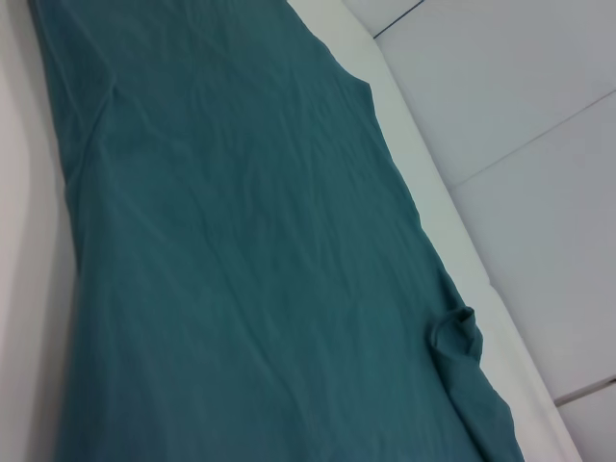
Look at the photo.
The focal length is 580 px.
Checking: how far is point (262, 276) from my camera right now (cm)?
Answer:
Depth: 33.5 cm.
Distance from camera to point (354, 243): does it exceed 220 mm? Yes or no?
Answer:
Yes.
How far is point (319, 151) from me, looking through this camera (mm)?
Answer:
534 mm or so.
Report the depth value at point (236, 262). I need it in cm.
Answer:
That's 32.1 cm.
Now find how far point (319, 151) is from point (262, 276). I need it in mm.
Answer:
Best guess: 226 mm.
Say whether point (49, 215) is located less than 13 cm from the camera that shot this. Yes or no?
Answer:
No.
